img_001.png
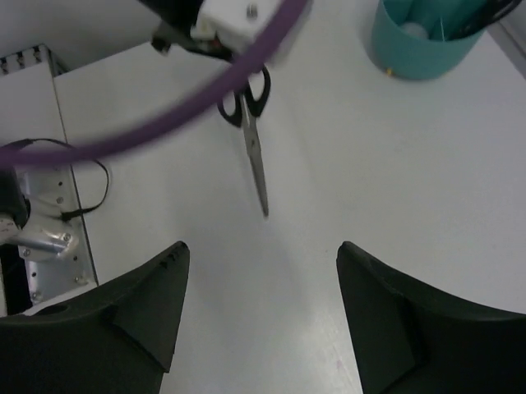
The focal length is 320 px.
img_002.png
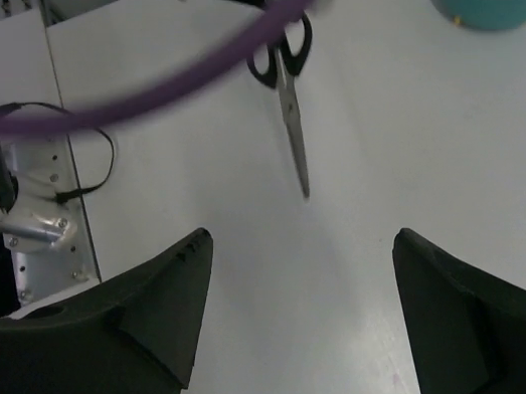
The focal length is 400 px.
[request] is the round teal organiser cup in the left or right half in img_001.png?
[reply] Right
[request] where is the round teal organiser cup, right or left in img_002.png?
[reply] Right
